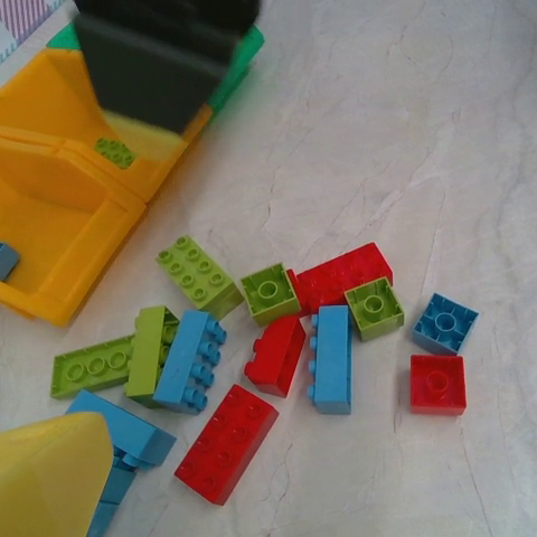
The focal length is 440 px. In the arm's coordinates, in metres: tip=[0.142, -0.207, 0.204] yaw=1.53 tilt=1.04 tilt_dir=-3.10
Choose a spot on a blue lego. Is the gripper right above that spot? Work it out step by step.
Blue lego: pixel (329, 392)
Spot straight below the gripper: (376, 510)
Gap right in the picture ≈ -0.023 m
Gap up in the picture ≈ 0.061 m
Picture right, in the arm's axes = (cos(yaw), sin(yaw)) = (cos(1.53), sin(1.53)) = (0.041, 0.999)
Picture up, in the arm's axes = (-sin(yaw), cos(yaw)) = (-0.999, 0.041)
Move = gap right · picture right + gap up · picture up = -0.023 · (0.041, 0.999) + 0.061 · (-0.999, 0.041) = (-0.062, -0.020) m
Target = tip + move = (0.142, -0.207) + (-0.062, -0.020) = (0.080, -0.227) m
Distance to move = √((-0.062)² + (-0.020)²) = 0.065 m
Lined up (within 0.02 m)? 0.065 ≥ 0.02, so no
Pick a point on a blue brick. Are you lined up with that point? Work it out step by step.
Blue brick: pixel (186, 379)
Spot straight below the gripper: (376, 510)
Gap right in the picture ≈ -0.113 m
Gap up in the picture ≈ 0.073 m
Picture right, in the arm's axes = (cos(yaw), sin(yaw)) = (cos(1.53), sin(1.53)) = (0.041, 0.999)
Picture up, in the arm's axes = (-sin(yaw), cos(yaw)) = (-0.999, 0.041)
Move = gap right · picture right + gap up · picture up = -0.113 · (0.041, 0.999) + 0.073 · (-0.999, 0.041) = (-0.078, -0.110) m
Target = tip + move = (0.142, -0.207) + (-0.078, -0.110) = (0.064, -0.317) m
Distance to move = √((-0.078)² + (-0.110)²) = 0.135 m
Lined up (within 0.02 m)? 0.135 ≥ 0.02, so no
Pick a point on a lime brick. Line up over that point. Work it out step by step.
Lime brick: pixel (208, 285)
Spot straight below the gripper: (376, 510)
Gap right in the picture ≈ -0.108 m
Gap up in the picture ≈ 0.144 m
Picture right, in the arm's axes = (cos(yaw), sin(yaw)) = (cos(1.53), sin(1.53)) = (0.041, 0.999)
Picture up, in the arm's axes = (-sin(yaw), cos(yaw)) = (-0.999, 0.041)
Move = gap right · picture right + gap up · picture up = -0.108 · (0.041, 0.999) + 0.144 · (-0.999, 0.041) = (-0.148, -0.102) m
Target = tip + move = (0.142, -0.207) + (-0.148, -0.102) = (-0.006, -0.309) m
Distance to move = √((-0.148)² + (-0.102)²) = 0.180 m
Lined up to begin with (within 0.02 m)? 0.180 ≥ 0.02, so no
